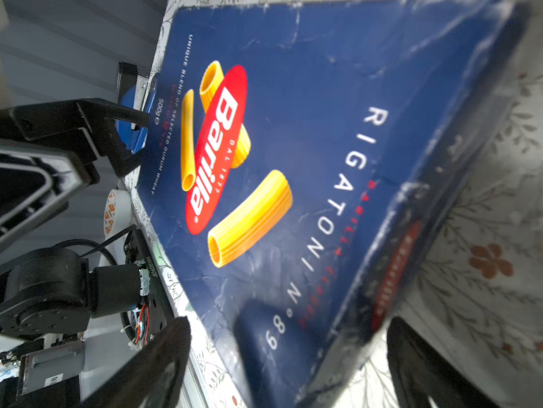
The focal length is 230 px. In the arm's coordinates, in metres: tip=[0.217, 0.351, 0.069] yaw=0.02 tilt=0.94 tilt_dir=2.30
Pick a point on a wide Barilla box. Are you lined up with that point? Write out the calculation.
Wide Barilla box: pixel (328, 114)
Going straight down, the gripper lands at: (285, 329)
Error right in the image ~ 0.033 m
Error up in the image ~ 0.072 m
Image right, in the arm's axes = (cos(yaw), sin(yaw)) = (cos(0.02), sin(0.02)) = (1.000, 0.020)
Image up, in the arm's axes = (-sin(yaw), cos(yaw)) = (-0.020, 1.000)
Move = error right * image right + error up * image up = 0.033 * (1.000, 0.020) + 0.072 * (-0.020, 1.000) = (0.032, 0.073) m
Target = tip + move = (0.217, 0.351) + (0.032, 0.073) = (0.249, 0.424) m
Length of the move = sqrt(0.032**2 + 0.073**2) = 0.080 m
Lined up (within 0.02 m)? 0.080 >= 0.02, so no
